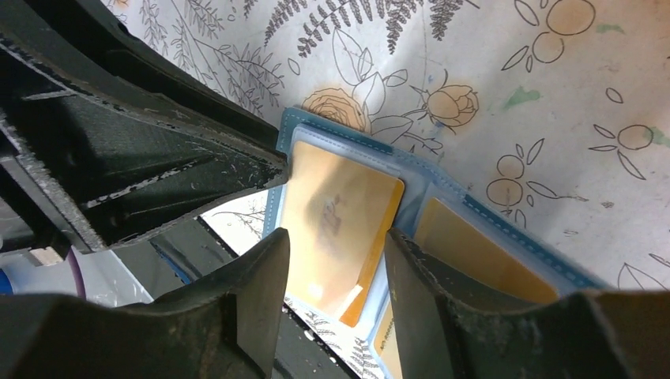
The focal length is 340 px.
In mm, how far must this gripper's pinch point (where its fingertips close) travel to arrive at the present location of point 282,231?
25

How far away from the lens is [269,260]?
0.358ft

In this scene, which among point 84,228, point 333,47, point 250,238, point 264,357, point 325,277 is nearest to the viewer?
point 264,357

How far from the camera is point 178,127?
0.12 m

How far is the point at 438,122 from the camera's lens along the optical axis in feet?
0.45

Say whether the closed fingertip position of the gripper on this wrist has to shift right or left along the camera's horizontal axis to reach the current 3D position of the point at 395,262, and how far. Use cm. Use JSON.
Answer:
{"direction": "right", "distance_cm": 2.2}

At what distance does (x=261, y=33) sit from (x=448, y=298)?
152 millimetres

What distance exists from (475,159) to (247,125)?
0.10 m

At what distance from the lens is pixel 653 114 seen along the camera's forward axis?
103 mm

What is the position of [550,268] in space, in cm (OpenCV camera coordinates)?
(6.8, 2.4, 10.9)

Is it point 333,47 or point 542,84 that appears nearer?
point 542,84

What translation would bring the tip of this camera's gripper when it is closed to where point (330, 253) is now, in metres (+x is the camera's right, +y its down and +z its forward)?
(-0.003, 0.011, 0.017)

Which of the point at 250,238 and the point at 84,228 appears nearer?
the point at 84,228

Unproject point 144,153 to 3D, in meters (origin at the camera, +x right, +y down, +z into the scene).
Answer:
(-0.073, -0.015, 0.128)

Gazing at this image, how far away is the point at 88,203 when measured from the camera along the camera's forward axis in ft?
0.40

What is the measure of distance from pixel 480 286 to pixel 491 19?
9.1cm

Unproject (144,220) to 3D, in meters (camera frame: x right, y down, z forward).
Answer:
(-0.081, 0.011, 0.142)

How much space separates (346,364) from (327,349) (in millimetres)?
14

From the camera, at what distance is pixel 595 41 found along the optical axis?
0.10m

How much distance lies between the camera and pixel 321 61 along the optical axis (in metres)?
0.15

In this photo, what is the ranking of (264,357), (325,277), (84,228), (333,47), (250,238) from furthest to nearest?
(250,238) > (325,277) > (333,47) > (84,228) > (264,357)

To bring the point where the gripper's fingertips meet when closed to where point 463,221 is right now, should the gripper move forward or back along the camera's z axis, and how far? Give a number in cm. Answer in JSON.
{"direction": "back", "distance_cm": 2.9}

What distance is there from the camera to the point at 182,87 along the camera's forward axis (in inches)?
5.90

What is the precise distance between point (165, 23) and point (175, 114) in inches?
4.53

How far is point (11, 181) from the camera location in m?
0.11

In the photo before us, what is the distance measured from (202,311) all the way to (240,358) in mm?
25

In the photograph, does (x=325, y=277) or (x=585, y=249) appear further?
(x=325, y=277)
